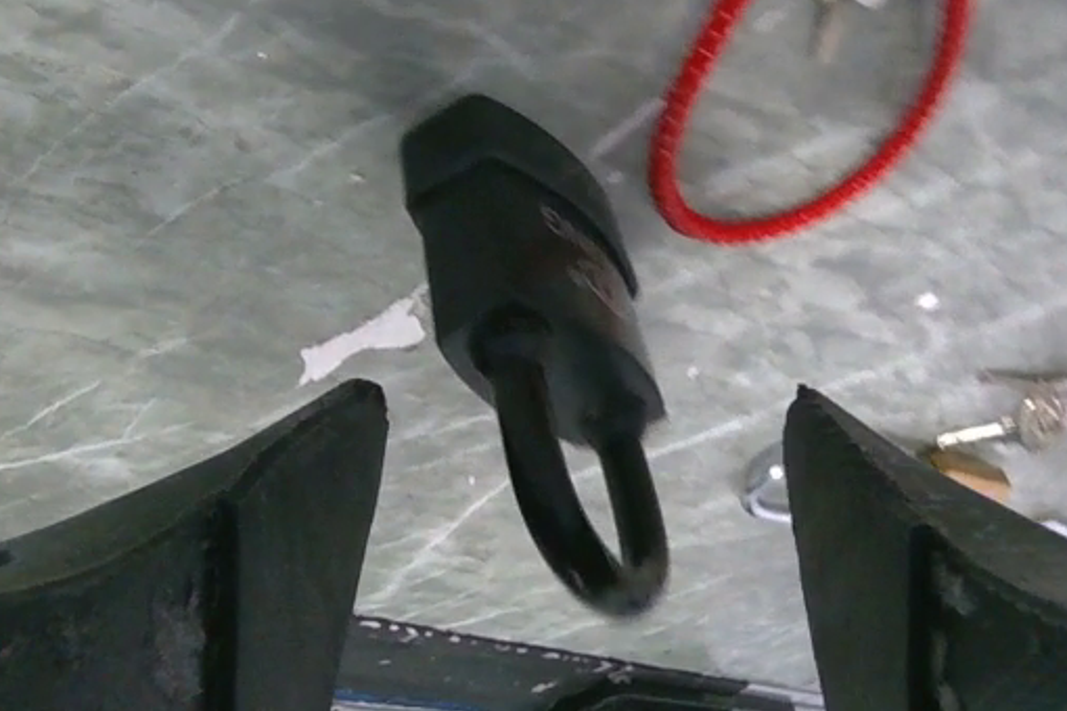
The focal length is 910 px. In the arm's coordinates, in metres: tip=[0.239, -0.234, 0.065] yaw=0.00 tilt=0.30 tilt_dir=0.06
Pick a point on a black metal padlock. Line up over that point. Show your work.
Black metal padlock: pixel (507, 203)
Spot straight below the gripper: (582, 400)
Offset right in the picture ≈ -0.005 m
Offset up in the picture ≈ 0.020 m
Picture right, in the arm's axes = (cos(yaw), sin(yaw)) = (cos(0.00), sin(0.00)) = (1.000, 0.000)
Picture up, in the arm's axes = (-sin(yaw), cos(yaw)) = (0.000, 1.000)
Move = offset right × picture right + offset up × picture up = -0.005 × (1.000, 0.000) + 0.020 × (0.000, 1.000) = (-0.005, 0.020) m
Target = tip + move = (0.239, -0.234) + (-0.005, 0.020) = (0.234, -0.214) m
Length of the move = √((-0.005)² + 0.020²) = 0.021 m
Lined up before moving (within 0.02 m)? 0.021 ≥ 0.02, so no
